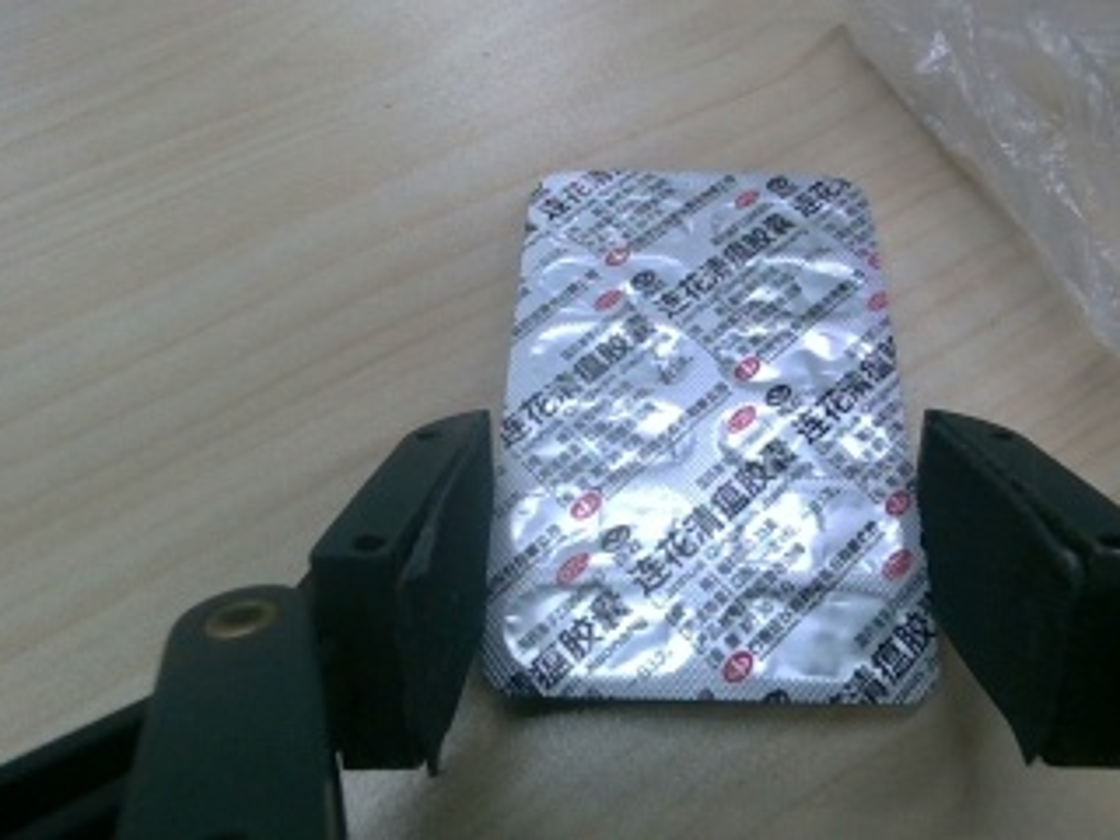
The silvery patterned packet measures 5.0 centimetres across.
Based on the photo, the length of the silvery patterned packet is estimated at 7.8 centimetres.
